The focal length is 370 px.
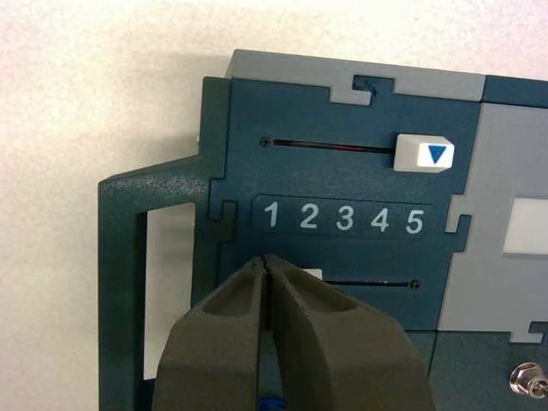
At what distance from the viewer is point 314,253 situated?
0.15 meters

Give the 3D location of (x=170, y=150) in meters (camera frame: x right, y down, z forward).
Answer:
(-0.062, -0.033, 0.218)

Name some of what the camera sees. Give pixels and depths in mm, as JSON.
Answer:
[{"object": "top slider", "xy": [424, 154], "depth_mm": 138}]

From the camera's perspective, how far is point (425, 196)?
158 millimetres

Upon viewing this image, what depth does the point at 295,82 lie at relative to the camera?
0.14 m

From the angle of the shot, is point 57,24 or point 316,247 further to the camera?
point 57,24

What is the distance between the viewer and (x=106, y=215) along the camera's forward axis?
5.29 inches

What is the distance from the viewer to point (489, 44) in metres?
0.24

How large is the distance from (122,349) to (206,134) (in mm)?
94

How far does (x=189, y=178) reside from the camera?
0.14 meters

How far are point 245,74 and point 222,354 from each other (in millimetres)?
100

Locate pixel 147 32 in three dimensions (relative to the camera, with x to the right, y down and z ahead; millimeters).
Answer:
(-71, -98, 204)

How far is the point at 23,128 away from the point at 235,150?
0.14 meters

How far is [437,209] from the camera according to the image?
0.16m

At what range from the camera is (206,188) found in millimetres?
140

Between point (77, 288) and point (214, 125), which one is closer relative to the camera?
point (214, 125)

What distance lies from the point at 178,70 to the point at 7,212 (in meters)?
0.13

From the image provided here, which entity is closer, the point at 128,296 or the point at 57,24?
the point at 128,296
